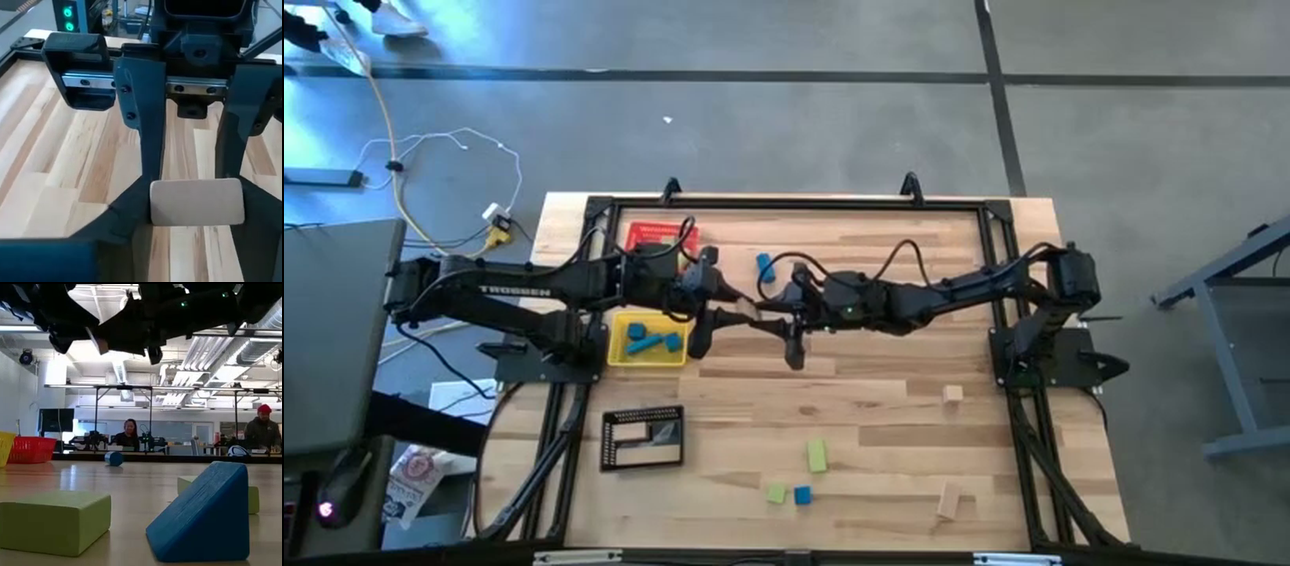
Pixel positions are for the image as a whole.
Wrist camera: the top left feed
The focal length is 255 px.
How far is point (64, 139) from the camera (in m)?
0.427
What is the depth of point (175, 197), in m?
0.086
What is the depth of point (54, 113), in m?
0.474
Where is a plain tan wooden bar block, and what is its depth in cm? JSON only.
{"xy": [197, 201], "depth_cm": 8.5}
